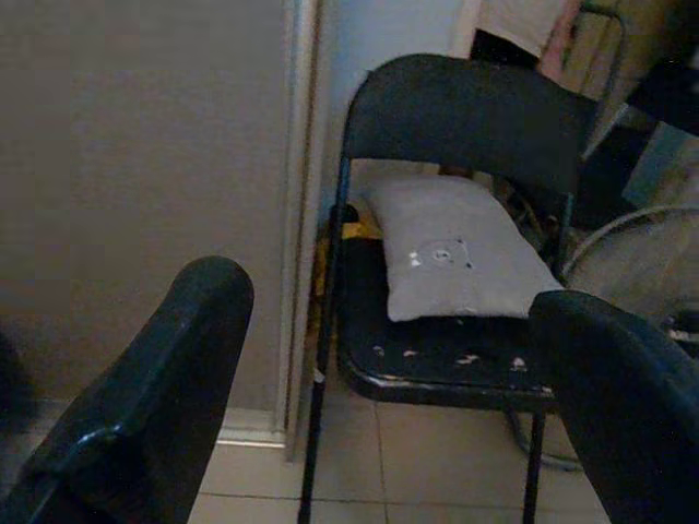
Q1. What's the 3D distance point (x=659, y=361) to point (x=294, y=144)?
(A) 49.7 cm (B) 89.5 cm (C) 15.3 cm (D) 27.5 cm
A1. A

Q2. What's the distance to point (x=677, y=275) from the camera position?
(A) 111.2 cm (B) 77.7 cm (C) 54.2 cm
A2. B

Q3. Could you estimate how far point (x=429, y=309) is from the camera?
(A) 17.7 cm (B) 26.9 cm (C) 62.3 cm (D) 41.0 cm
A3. C

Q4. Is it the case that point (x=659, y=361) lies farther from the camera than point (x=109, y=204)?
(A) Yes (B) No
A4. B

